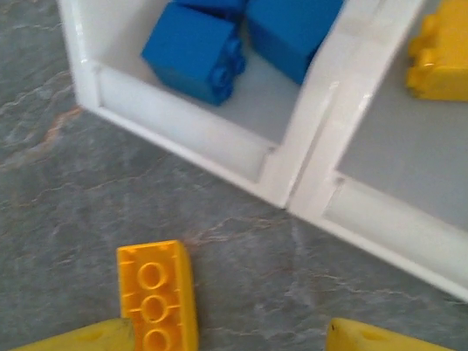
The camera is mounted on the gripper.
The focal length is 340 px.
Rotating the picture 90 degrees counterclockwise, which would sit farther right, the blue studded plastic brick at [192, 50] or the yellow-orange lego at [154, 270]? Answer: the yellow-orange lego
Which half of the photo should I crop off to remove the yellow-orange lego at [154, 270], left or right? Answer: left
